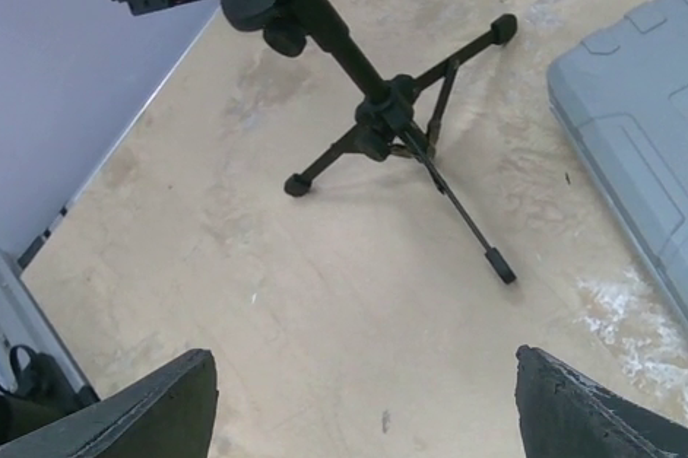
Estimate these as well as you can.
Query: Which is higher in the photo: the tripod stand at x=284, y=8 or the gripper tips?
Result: the tripod stand at x=284, y=8
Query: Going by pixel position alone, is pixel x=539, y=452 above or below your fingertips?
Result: below
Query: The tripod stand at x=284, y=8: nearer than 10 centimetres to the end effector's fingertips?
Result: nope
